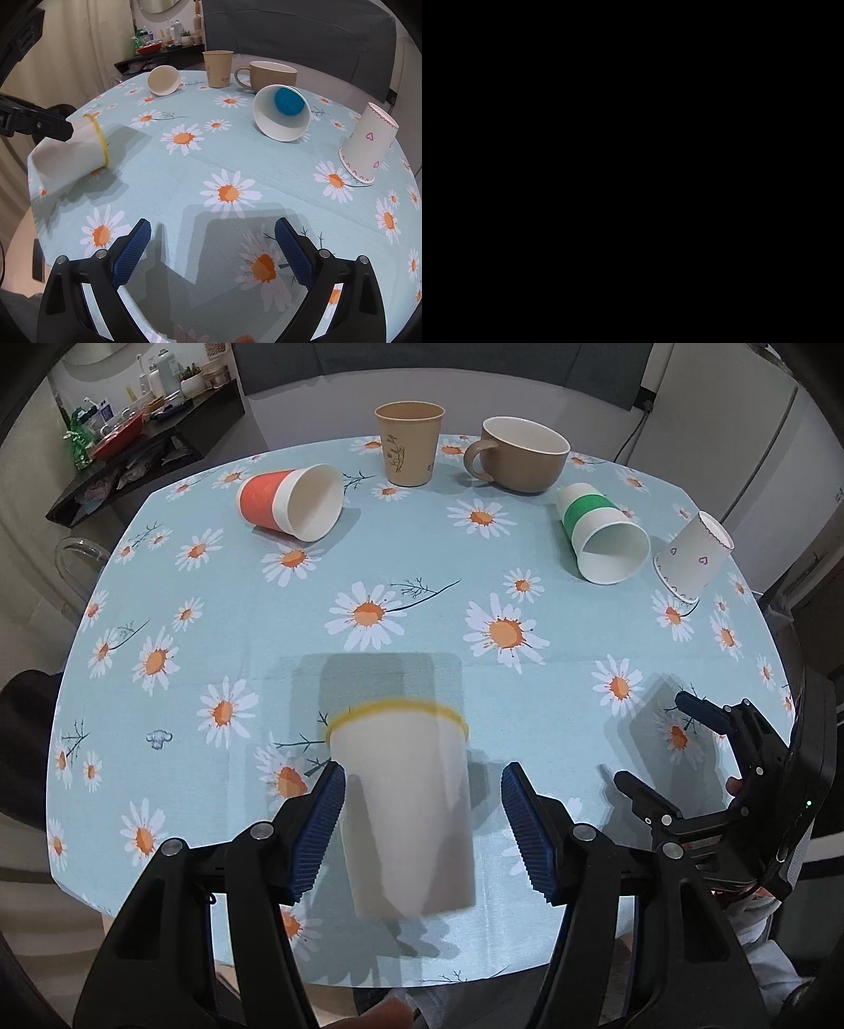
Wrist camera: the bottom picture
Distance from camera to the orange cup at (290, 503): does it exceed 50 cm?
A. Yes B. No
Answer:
B
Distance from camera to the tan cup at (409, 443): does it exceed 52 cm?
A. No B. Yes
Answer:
A
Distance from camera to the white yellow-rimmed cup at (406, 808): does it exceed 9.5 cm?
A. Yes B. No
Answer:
A
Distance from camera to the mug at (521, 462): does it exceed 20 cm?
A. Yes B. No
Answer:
A
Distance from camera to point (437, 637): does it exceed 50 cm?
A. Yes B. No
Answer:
B
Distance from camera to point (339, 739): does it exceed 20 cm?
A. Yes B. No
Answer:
B
